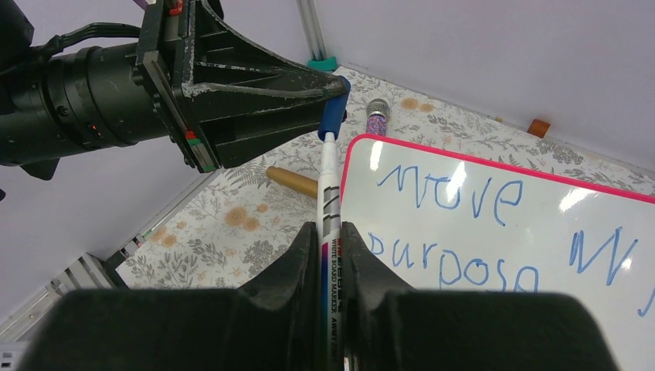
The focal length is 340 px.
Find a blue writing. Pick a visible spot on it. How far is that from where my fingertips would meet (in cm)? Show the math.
Where the fingertips would meet: at (328, 230), depth ≈ 14.9 cm
Blue writing: at (476, 262), depth ≈ 37.0 cm
Ahead = object depth - fingertip depth = 37.0 - 14.9 = 22.1 cm
Right of the fingertips ≈ 16.2 cm
Down from the fingertips ≈ 6.3 cm
Total distance = √(ahead² + right² + down²) = √(22.1² + 16.2² + 6.3²) = 28.1 cm
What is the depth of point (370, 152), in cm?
40.7
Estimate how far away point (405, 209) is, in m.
0.398
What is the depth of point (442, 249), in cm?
38.4
